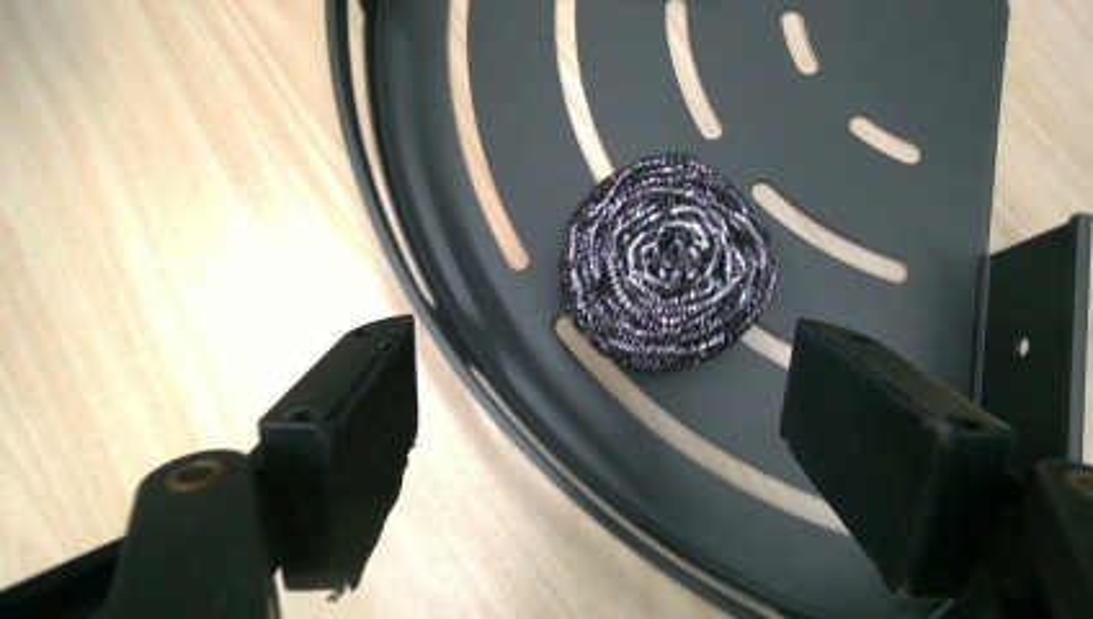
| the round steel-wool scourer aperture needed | 6 cm |
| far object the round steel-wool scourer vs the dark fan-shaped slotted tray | The dark fan-shaped slotted tray |
